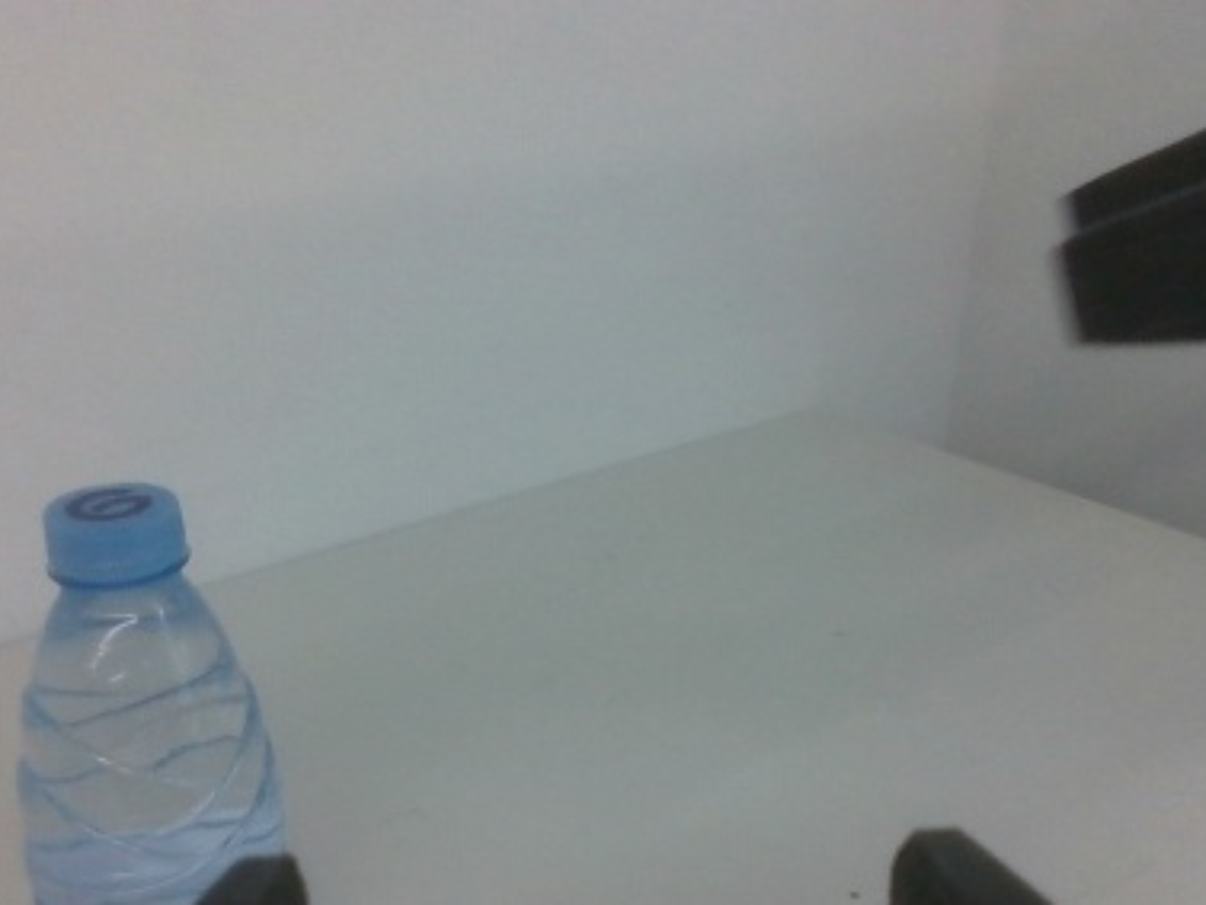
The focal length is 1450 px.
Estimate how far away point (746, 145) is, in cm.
81.3
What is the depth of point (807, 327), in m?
0.899
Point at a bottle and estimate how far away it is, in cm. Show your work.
Position in the image: (145, 778)
Edges: (21, 765), (260, 721)
Size in pixels = sqrt((260 - 21)^2 + (765 - 721)^2) = 243 px
Actual size: about 5.9 cm
Depth = focal length * actual size / size in pixels = 1450 * 5.9 / 243 = 35.2 cm
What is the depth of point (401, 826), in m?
0.524
